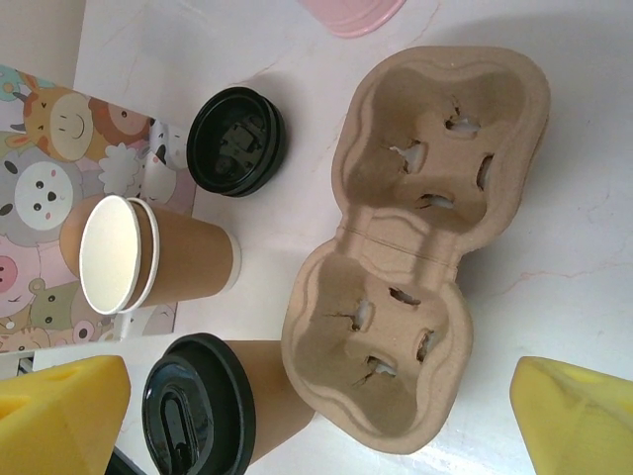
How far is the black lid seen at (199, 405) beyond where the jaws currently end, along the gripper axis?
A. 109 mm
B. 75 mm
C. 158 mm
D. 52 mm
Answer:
B
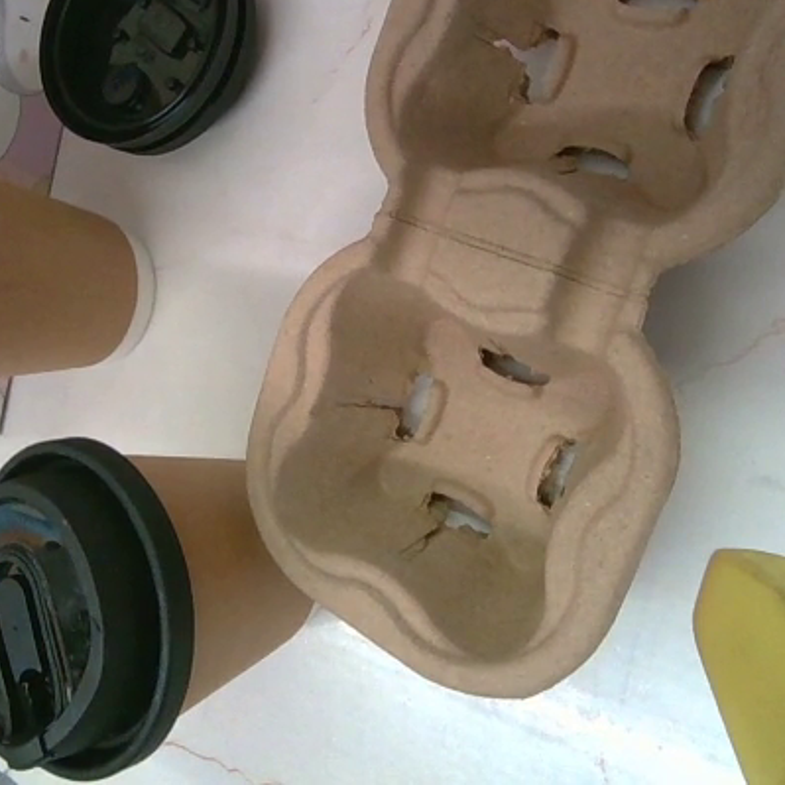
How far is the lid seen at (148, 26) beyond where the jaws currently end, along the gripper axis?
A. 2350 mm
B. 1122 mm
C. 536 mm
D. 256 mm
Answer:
D
